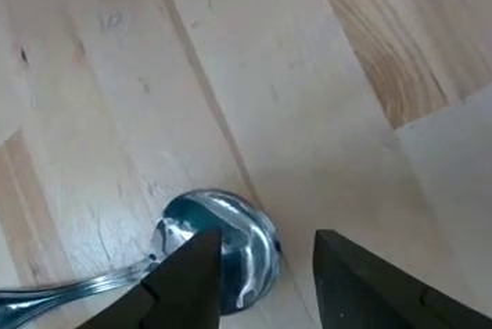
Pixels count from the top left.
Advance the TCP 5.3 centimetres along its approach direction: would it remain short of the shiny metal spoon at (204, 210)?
No.

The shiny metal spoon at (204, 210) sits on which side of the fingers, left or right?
left

